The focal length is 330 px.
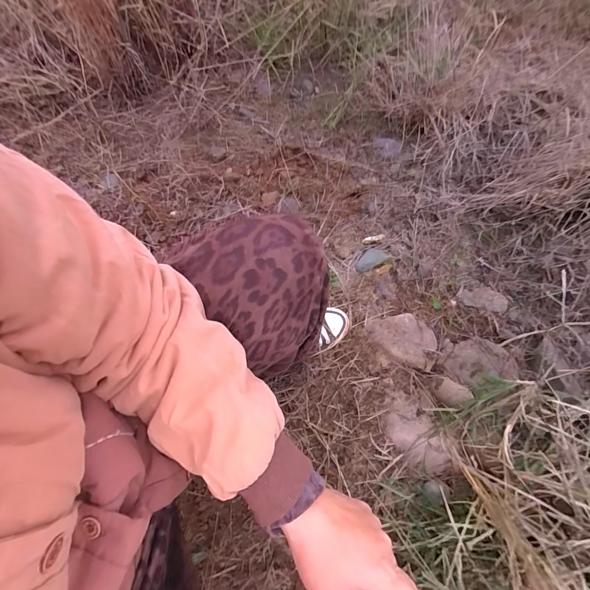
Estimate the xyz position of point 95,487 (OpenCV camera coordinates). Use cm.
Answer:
(-14.0, 13.5, 23.1)

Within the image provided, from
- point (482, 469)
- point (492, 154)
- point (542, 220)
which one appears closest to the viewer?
point (482, 469)

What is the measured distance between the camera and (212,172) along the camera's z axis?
85.5 centimetres

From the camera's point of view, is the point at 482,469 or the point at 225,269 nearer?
the point at 225,269

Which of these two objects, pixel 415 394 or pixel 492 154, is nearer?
pixel 415 394

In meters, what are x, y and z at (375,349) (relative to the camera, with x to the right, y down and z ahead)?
(0.173, 0.117, 0.714)

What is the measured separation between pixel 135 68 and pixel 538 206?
111.0cm

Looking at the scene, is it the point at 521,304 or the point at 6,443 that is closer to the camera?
the point at 6,443

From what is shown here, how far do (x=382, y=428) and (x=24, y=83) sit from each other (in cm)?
125.6

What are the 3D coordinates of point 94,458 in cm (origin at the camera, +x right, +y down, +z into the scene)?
(-14.2, 11.6, 23.4)

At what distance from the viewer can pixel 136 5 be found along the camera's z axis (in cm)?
85.4

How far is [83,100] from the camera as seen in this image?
89.5 cm

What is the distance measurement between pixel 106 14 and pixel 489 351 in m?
1.199

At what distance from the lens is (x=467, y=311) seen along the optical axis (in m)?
0.710

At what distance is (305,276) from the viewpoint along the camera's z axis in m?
0.296

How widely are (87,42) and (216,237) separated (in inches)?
38.90

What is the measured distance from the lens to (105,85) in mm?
930

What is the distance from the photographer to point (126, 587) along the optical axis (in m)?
0.256

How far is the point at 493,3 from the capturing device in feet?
3.568

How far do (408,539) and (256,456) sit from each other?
1.540 feet

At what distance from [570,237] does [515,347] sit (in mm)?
294

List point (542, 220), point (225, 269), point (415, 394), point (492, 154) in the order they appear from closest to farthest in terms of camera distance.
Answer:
point (225, 269), point (415, 394), point (542, 220), point (492, 154)

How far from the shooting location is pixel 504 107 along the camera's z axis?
0.825 meters
